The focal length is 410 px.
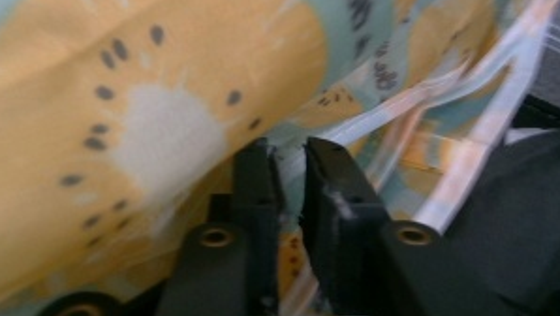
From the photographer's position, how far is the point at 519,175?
8.51 inches

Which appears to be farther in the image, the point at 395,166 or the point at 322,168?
the point at 395,166

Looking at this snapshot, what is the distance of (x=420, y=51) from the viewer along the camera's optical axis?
0.497 feet

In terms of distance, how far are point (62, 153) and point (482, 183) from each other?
0.685 ft

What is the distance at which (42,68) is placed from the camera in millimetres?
50

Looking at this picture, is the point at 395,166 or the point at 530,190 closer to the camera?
the point at 395,166

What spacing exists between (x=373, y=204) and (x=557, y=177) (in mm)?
186

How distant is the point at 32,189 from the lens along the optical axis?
0.05 m

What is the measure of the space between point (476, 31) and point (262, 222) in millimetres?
127

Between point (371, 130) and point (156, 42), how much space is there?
3.75 inches

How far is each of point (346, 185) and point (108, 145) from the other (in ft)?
0.15

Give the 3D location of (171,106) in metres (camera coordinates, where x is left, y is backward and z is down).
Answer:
(0.020, -0.074, -0.010)

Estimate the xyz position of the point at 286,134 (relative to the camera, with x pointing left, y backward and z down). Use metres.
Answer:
(-0.002, -0.125, -0.007)

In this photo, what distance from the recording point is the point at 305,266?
3.95 inches

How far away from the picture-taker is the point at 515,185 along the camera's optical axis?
21.3 cm

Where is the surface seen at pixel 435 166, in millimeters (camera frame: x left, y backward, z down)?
(-49, -132, 3)

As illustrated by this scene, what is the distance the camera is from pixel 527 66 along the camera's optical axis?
0.16m

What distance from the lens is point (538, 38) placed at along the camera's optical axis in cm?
16.0

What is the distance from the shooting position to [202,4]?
62 mm

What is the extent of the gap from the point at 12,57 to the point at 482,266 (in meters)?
0.20

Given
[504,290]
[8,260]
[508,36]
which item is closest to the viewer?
[8,260]

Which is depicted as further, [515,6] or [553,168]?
[553,168]

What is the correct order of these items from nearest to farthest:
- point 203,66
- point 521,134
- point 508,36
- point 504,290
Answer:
1. point 203,66
2. point 508,36
3. point 504,290
4. point 521,134
